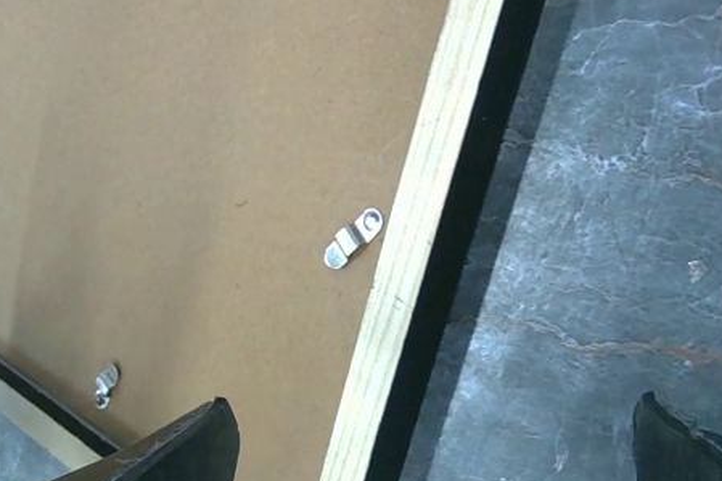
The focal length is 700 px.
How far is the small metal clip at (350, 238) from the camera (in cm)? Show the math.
Physical size ≈ 2.2 cm
Edges: (325, 262), (379, 212)
Apparent size = √((379 - 325)² + (262 - 212)²) = 74 px
Depth = focal length · physical size / apparent size = 700 · 2.2 / 74 = 20.8 cm
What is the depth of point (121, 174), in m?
0.25
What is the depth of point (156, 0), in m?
0.24
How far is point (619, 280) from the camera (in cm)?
17.6
